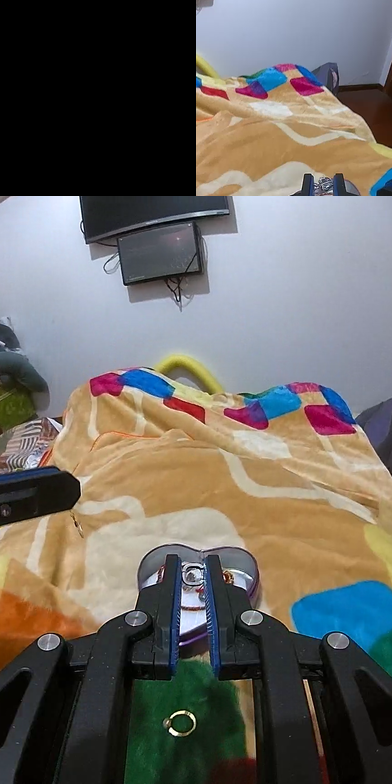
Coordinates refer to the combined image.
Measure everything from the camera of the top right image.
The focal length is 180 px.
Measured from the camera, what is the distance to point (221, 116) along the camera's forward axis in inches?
16.38

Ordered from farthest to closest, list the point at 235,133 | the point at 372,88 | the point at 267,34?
the point at 372,88, the point at 267,34, the point at 235,133

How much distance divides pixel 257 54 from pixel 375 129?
114.1 cm

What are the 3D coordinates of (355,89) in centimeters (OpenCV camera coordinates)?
(70.7, -11.2, 205.1)

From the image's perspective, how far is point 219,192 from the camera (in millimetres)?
235

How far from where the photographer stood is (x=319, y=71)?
1.538 metres

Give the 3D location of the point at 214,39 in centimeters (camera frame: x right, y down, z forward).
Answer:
(-59.0, -44.7, 122.3)

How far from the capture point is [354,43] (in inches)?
68.13

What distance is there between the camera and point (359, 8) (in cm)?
154.2

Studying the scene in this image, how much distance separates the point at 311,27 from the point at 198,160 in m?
1.433

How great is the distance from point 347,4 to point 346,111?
1.292m

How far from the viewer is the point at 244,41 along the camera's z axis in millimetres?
1328

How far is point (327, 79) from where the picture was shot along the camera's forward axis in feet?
4.815

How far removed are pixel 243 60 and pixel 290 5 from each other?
554 millimetres

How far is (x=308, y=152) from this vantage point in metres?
0.318

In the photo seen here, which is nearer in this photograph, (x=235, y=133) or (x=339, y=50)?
(x=235, y=133)

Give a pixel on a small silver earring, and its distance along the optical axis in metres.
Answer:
(323, 182), 0.246 metres

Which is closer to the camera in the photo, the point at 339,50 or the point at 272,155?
the point at 272,155
